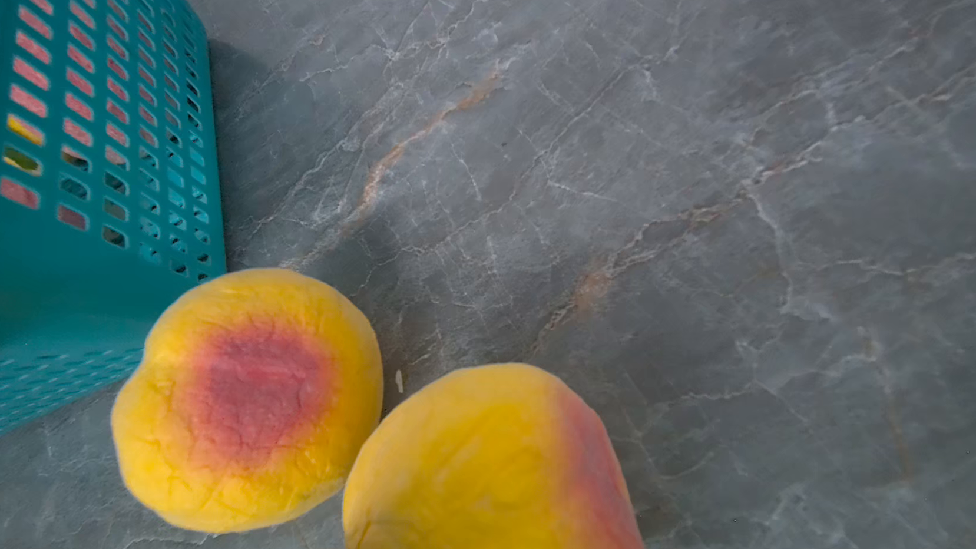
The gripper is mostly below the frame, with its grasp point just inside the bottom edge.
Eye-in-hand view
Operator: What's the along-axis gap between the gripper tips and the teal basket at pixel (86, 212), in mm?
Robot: 69
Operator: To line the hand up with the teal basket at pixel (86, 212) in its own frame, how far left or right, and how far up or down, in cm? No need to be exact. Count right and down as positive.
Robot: [-14, -5]
